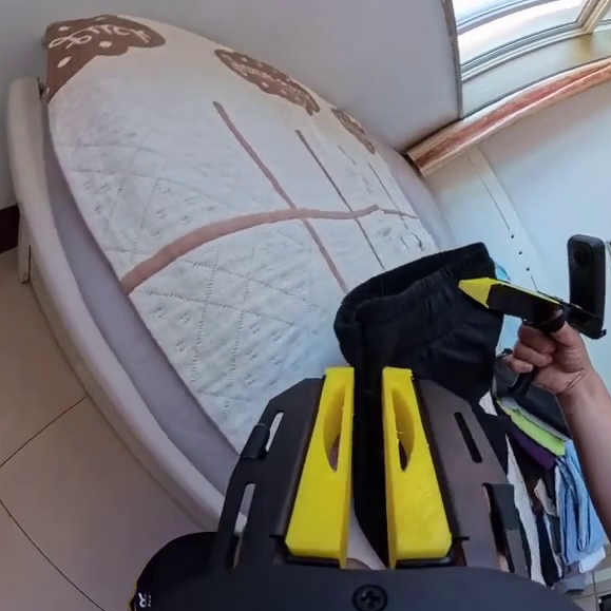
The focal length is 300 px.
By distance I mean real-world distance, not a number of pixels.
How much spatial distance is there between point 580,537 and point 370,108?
2.17m

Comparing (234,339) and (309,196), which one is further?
(309,196)

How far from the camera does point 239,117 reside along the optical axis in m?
0.42

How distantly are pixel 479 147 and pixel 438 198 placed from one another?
2.175 ft

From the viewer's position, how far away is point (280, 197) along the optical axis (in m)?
0.38

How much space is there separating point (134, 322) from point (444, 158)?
8.457 feet

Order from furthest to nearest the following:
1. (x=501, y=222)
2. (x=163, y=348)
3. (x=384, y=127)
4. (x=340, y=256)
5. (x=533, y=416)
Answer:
(x=501, y=222)
(x=384, y=127)
(x=533, y=416)
(x=340, y=256)
(x=163, y=348)

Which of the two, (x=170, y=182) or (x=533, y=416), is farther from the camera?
(x=533, y=416)

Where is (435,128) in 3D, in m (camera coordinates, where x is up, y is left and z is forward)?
(1.485, -0.956, 2.061)

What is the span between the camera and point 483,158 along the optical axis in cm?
230.8

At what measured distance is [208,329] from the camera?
0.26 metres

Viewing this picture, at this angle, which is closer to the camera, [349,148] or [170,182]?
[170,182]

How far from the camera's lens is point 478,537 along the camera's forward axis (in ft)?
0.15

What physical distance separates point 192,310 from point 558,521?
1502 mm

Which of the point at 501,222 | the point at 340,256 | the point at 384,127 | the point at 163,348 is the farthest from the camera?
the point at 501,222

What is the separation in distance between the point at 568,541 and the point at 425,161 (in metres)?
2.65

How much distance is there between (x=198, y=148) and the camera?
31.8 centimetres

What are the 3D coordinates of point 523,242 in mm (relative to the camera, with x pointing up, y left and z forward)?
(710, -2007, 2314)

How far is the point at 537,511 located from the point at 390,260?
1294mm

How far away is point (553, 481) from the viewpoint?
2.547 ft

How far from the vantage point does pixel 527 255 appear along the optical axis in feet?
7.63

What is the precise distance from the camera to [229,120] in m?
0.39

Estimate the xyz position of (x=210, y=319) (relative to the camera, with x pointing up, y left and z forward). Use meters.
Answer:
(-0.010, 0.084, 0.257)
